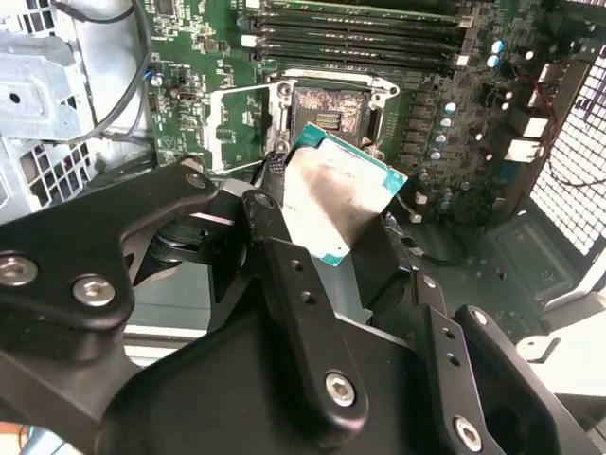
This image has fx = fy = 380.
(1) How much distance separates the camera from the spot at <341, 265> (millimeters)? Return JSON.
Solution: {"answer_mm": 306}
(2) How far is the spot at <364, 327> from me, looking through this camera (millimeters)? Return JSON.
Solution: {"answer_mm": 90}
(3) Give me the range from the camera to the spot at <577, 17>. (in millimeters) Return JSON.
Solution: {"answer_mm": 237}
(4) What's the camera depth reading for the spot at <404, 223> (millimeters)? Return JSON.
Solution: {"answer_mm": 355}
